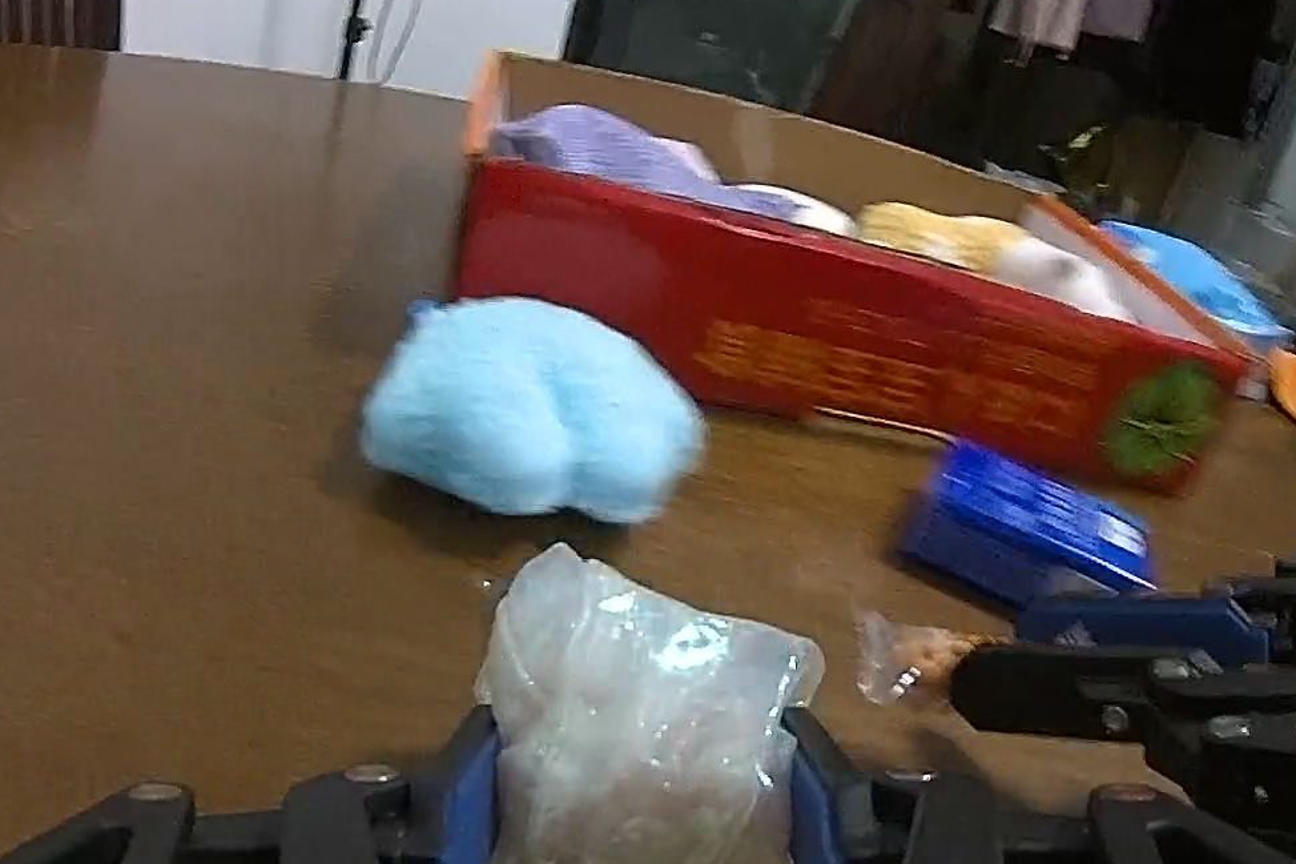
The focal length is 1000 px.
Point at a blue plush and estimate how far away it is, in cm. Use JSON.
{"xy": [506, 401], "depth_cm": 24.4}
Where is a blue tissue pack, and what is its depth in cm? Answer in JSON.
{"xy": [1001, 527], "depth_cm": 27.5}
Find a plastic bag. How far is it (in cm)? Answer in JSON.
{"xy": [647, 750], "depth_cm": 13.3}
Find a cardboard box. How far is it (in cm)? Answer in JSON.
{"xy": [757, 310], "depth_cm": 32.1}
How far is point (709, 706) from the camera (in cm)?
13.9
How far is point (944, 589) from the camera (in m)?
0.283
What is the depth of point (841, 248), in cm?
31.4
